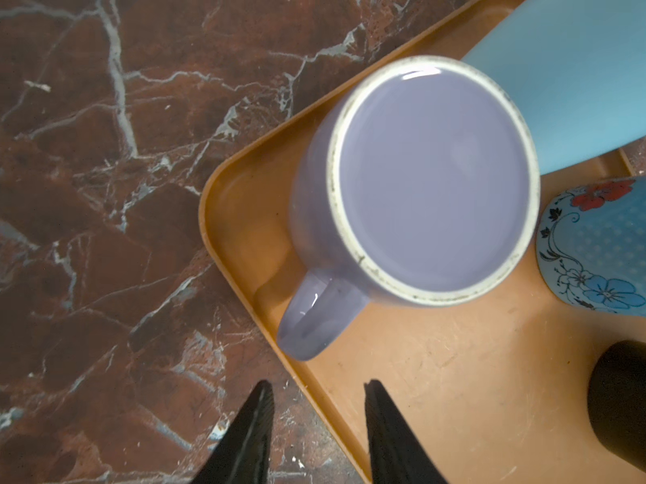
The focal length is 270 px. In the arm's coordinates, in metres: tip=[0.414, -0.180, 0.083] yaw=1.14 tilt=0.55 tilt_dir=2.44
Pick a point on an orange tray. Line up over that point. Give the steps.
Orange tray: at (484, 367)
Spot straight below the gripper: (298, 339)
Offset right in the image ≈ 0.127 m
Offset up in the image ≈ -0.024 m
Image right, in the arm's axes = (cos(yaw), sin(yaw)) = (cos(1.14), sin(1.14)) = (0.418, 0.909)
Image up, in the arm's axes = (-sin(yaw), cos(yaw)) = (-0.909, 0.418)
Move = offset right × image right + offset up × image up = 0.127 × (0.418, 0.909) + (-0.024) × (-0.909, 0.418) = (0.075, 0.105) m
Target = tip + move = (0.414, -0.180) + (0.075, 0.105) = (0.489, -0.075) m
Distance to move = √(0.075² + 0.105²) = 0.129 m
Lined up already (within 0.02 m)? 0.129 ≥ 0.02, so no
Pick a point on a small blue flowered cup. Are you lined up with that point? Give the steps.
Small blue flowered cup: at (624, 232)
Spot straight below the gripper: (298, 339)
Offset right in the image ≈ 0.173 m
Offset up in the image ≈ 0.057 m
Image right, in the arm's axes = (cos(yaw), sin(yaw)) = (cos(1.14), sin(1.14)) = (0.418, 0.909)
Image up, in the arm's axes = (-sin(yaw), cos(yaw)) = (-0.909, 0.418)
Move = offset right × image right + offset up × image up = 0.173 × (0.418, 0.909) + 0.057 × (-0.909, 0.418) = (0.021, 0.181) m
Target = tip + move = (0.414, -0.180) + (0.021, 0.181) = (0.435, 0.001) m
Distance to move = √(0.021² + 0.181²) = 0.182 m
Lined up (within 0.02 m)? 0.182 ≥ 0.02, so no
